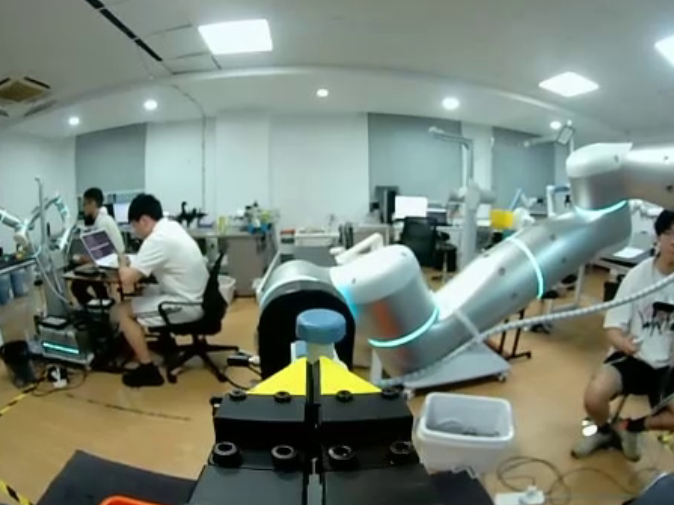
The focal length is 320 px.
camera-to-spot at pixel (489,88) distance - 3.42 m
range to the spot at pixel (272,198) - 4.84 m
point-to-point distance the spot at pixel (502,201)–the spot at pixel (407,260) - 5.95 m
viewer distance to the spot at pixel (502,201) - 5.40 m
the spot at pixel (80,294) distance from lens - 2.21 m
